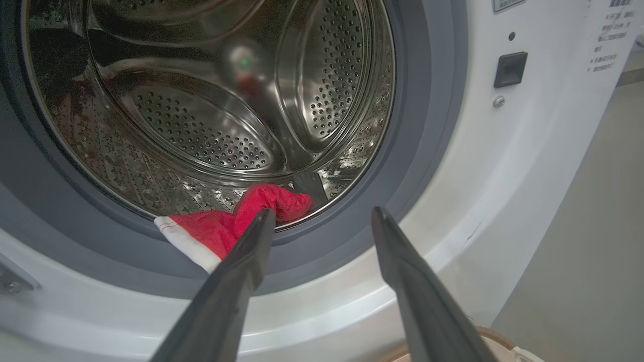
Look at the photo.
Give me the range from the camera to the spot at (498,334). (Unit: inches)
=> It's roughly 12.5 in from the lens.
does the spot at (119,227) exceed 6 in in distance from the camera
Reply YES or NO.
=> YES.
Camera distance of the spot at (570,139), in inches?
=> The camera is 7.6 in from the spot at (570,139).
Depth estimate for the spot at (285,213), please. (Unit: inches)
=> Maybe 11.2 in.
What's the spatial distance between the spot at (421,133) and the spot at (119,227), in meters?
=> Approximately 0.277 m.
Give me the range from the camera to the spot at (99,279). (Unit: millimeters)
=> Its depth is about 196 mm.
